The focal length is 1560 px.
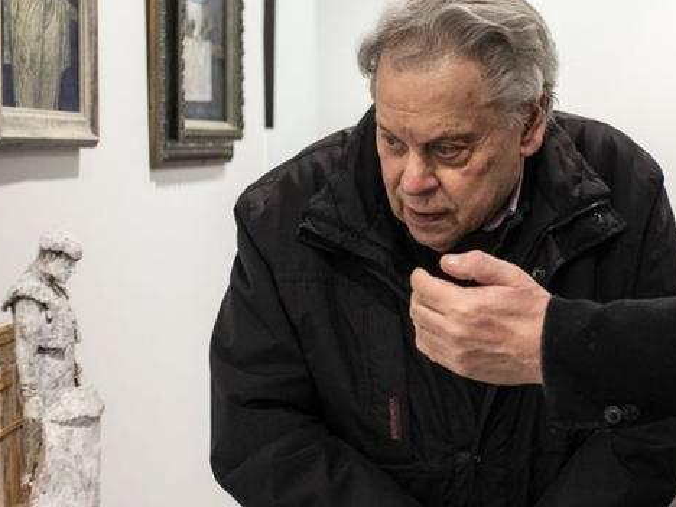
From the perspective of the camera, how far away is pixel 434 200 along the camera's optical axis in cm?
212

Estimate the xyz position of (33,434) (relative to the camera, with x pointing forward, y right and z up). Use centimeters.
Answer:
(236, -45, -27)

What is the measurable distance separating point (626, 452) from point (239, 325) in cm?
58

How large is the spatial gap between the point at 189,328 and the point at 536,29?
2294 millimetres

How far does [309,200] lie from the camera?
224cm

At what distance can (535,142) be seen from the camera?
2.24m

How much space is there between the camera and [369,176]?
2.25 metres

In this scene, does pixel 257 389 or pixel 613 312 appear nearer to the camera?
pixel 613 312

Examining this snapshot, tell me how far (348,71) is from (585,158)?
9.48 metres

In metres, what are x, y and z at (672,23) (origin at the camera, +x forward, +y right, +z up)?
(11.47, 2.50, 1.72)

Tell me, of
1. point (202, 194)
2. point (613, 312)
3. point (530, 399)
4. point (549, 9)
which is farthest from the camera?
point (549, 9)

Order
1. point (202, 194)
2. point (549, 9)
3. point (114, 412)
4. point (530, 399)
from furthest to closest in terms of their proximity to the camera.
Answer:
point (549, 9)
point (202, 194)
point (114, 412)
point (530, 399)

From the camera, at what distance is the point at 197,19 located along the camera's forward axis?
13.9 ft

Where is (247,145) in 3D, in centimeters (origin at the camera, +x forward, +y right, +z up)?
(514, -29, 35)

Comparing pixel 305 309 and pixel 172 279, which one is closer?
pixel 305 309

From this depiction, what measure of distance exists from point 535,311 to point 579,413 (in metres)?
0.13

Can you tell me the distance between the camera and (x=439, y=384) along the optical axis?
86.3 inches

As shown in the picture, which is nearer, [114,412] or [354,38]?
[114,412]

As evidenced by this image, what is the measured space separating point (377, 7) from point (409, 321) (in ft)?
31.5

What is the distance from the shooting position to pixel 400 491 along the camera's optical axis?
218cm

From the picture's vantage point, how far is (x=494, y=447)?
2214 mm

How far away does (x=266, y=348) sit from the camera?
222 cm

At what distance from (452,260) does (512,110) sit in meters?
0.38
